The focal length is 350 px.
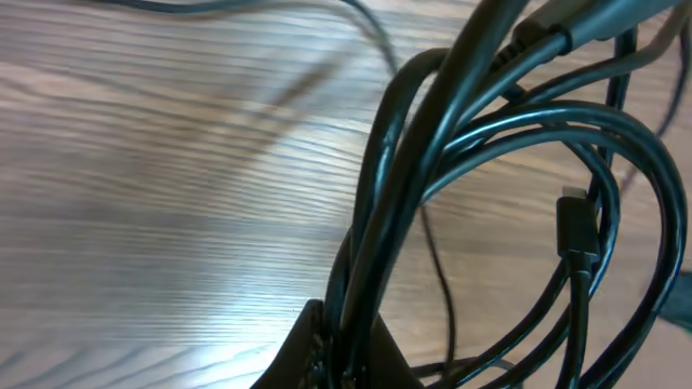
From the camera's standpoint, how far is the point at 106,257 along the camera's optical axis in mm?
207

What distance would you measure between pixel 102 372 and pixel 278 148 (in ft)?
0.598

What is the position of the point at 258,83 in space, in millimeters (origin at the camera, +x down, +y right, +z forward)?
(-66, -52, 208)

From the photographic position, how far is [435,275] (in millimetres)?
276

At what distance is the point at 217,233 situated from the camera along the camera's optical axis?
0.222 metres

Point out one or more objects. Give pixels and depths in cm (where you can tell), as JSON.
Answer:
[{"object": "cables", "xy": [488, 129]}, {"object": "small plug", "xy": [576, 226], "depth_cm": 12.0}]

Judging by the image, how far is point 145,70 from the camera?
0.191m

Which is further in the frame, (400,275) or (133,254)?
(400,275)

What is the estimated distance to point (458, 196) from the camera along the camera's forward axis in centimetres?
26.5

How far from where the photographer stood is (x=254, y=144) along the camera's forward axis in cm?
21.6

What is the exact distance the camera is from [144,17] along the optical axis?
0.185 m

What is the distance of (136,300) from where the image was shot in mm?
218

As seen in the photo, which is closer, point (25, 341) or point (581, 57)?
point (25, 341)

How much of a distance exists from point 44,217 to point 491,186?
0.955 feet

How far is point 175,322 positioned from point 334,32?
8.28 inches

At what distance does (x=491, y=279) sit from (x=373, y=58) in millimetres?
201

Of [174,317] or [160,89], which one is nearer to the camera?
[160,89]

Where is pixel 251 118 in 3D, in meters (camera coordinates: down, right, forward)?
(-0.046, -0.058, 0.212)
